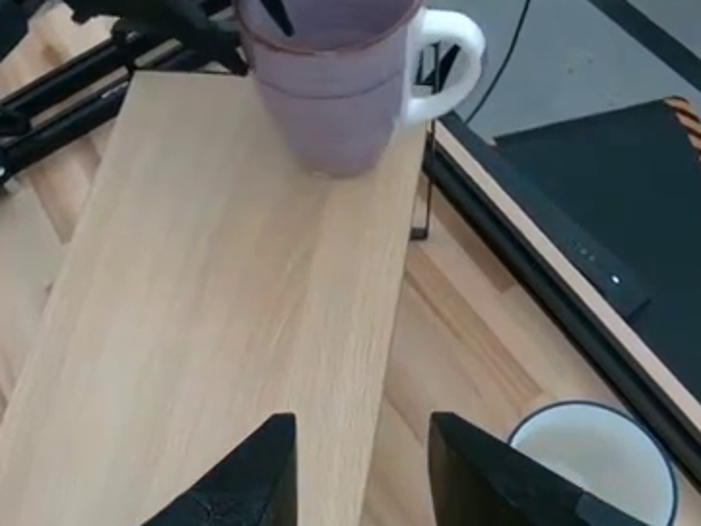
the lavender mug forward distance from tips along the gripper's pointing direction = 0.20 metres
